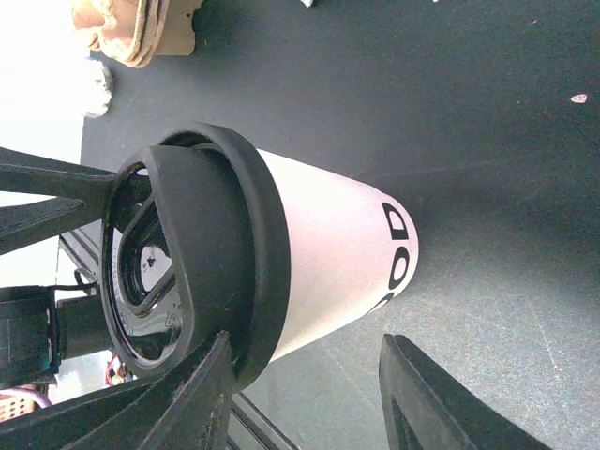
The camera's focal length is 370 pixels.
Q1. Measured only along the gripper's pointing direction, how far away from the fingertips is the brown cup carrier near (107, 27)? Round it. Reply in plain English.
A1. 30 centimetres forward.

Q2. How far should you strafe to line up with the brown cup carrier near (107, 27)? Round it. Reply in plain English.
A2. From here, 18 centimetres left.

Q3. Q: Based on the wrist camera image, which vertical direction must the end effector shift to point directly at the brown cup carrier near (107, 27)? Reply in plain English.
A3. Nudge it up.

